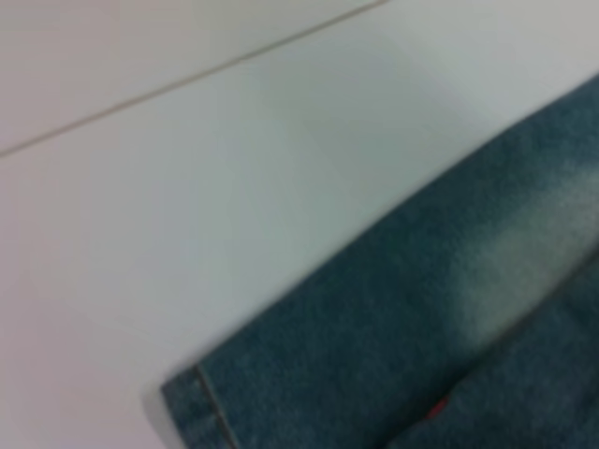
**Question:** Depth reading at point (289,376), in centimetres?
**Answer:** 23.2 cm

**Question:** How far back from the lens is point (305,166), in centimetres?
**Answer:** 28.5 cm

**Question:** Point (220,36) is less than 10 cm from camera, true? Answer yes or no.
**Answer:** no

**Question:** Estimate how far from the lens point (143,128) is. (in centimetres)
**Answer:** 29.0 cm

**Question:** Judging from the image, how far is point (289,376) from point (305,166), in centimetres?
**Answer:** 10.6 cm

